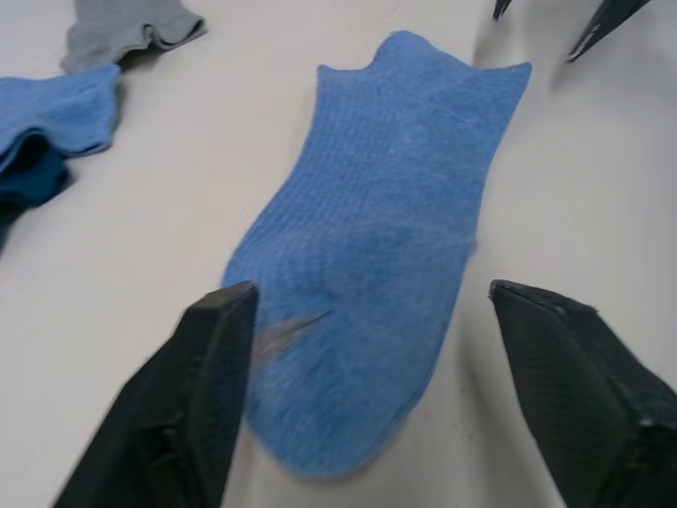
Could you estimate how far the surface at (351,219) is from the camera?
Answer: 0.142 metres.
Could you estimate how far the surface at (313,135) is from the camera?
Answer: 0.177 metres.
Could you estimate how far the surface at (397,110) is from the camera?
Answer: 0.183 metres.
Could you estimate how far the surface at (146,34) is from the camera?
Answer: 0.260 metres.
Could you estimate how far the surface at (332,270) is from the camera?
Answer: 0.123 metres.
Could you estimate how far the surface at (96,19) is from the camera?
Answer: 0.302 metres.
